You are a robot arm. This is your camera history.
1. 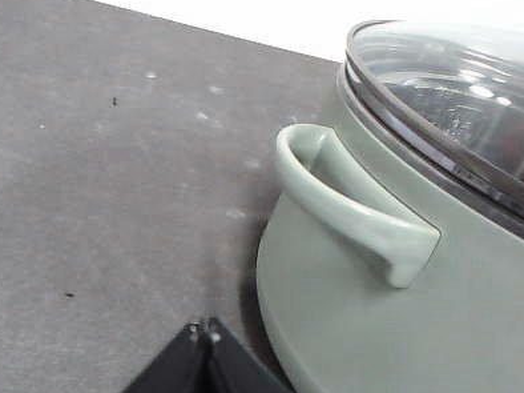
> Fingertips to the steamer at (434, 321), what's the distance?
Approximately 102 mm
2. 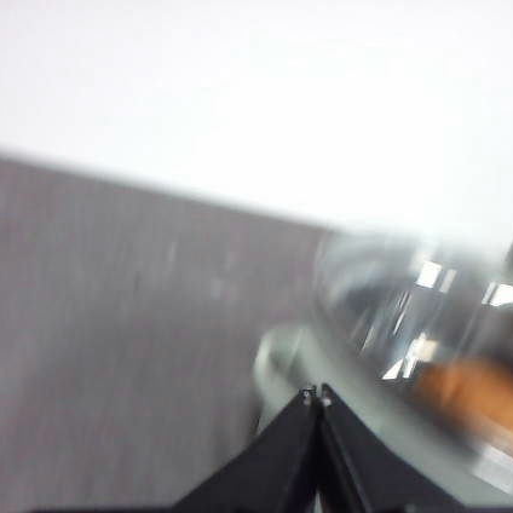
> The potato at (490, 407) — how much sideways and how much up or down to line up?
104 mm to the right and 108 mm down
